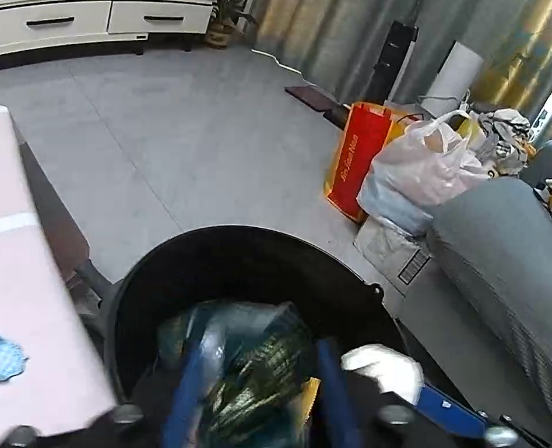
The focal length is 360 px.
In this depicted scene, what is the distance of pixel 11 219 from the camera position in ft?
0.737

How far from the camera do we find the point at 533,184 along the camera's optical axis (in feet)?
3.124

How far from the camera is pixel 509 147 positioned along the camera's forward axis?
975 millimetres

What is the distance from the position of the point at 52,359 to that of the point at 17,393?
0.032m

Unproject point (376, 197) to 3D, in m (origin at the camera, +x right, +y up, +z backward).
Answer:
(0.267, 0.073, -0.934)

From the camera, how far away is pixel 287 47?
2.227 metres

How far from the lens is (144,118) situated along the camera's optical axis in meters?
1.209

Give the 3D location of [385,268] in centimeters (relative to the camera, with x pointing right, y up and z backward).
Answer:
(30.9, -12.1, -97.9)

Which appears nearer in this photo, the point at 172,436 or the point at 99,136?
the point at 172,436

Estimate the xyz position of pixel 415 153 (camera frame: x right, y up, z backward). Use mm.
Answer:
(336, 174, -809)

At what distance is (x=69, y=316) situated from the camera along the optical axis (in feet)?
0.634

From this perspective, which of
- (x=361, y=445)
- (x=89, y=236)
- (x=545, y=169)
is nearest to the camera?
(x=361, y=445)

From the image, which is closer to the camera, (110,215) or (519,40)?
(110,215)

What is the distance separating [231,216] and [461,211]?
58.9 cm

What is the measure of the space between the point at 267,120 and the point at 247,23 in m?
1.271

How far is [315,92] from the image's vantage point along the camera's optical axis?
6.538ft

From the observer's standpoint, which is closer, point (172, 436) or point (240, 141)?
point (172, 436)

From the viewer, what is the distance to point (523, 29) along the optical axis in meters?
1.182

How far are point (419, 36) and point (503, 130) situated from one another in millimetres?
851

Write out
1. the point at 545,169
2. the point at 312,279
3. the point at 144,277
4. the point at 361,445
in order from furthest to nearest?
the point at 545,169 → the point at 312,279 → the point at 144,277 → the point at 361,445

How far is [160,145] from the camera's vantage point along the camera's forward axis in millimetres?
1112

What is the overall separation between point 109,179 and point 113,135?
24.2 centimetres

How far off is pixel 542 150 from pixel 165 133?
133.3cm
